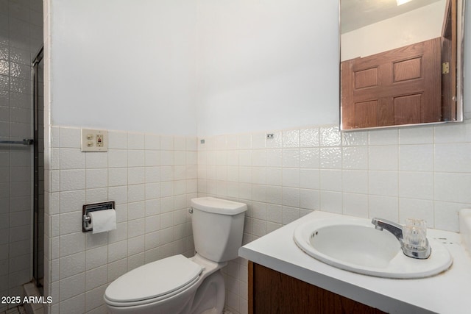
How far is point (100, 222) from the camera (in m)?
1.094
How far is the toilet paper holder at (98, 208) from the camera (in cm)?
107.7
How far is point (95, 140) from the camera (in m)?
1.117
